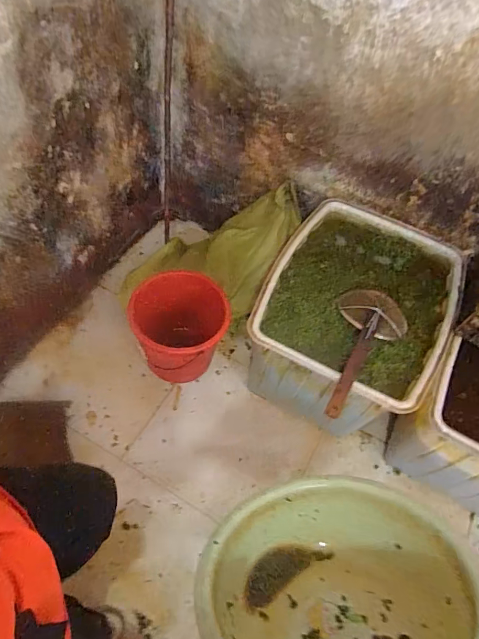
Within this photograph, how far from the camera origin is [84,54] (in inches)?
48.56

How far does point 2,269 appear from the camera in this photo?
128.8cm

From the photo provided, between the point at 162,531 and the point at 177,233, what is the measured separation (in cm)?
136.6

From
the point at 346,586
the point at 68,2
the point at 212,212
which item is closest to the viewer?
the point at 346,586

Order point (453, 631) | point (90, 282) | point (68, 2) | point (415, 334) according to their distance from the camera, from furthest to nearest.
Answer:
1. point (90, 282)
2. point (415, 334)
3. point (68, 2)
4. point (453, 631)

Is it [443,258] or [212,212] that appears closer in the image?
[443,258]

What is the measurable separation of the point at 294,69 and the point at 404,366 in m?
1.025

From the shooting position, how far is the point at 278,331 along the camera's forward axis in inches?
50.20

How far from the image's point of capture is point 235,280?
1.773m

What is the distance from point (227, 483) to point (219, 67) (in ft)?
4.790

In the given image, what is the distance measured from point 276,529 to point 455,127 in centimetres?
125.4

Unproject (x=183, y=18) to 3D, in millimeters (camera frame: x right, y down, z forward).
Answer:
(-200, -973, 1478)

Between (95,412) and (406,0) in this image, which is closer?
(406,0)

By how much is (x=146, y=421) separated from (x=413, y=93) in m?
1.357

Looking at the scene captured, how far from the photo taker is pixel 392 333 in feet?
4.233

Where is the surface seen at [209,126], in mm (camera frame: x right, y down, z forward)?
(-132, -744, 1726)

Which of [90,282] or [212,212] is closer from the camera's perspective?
[90,282]

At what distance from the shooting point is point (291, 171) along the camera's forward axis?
166.8 cm

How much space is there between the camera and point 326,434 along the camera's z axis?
158.3 centimetres

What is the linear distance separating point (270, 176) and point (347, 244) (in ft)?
1.434

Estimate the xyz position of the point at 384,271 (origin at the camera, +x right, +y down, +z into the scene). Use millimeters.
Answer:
(489, -145, 1478)

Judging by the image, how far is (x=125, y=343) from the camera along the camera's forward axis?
1628mm

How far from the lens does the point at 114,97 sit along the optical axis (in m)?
1.429
